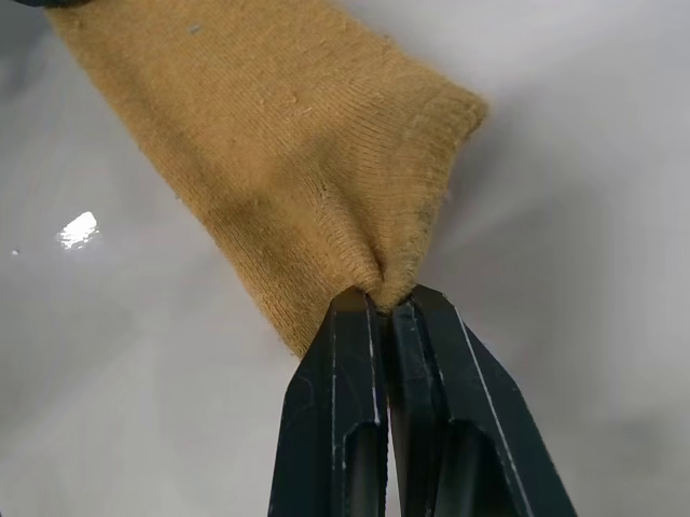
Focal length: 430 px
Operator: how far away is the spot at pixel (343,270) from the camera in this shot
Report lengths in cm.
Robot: Approx. 9.5 centimetres
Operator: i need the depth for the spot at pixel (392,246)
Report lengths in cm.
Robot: Approx. 9.1 centimetres
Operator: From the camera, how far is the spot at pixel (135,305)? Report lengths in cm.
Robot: Approx. 15.0 centimetres
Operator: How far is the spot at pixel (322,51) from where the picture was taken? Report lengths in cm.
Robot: Approx. 11.9 centimetres
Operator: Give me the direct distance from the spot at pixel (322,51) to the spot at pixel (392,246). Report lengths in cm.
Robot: Approx. 6.5 centimetres
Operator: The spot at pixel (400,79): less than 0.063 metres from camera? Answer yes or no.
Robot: No
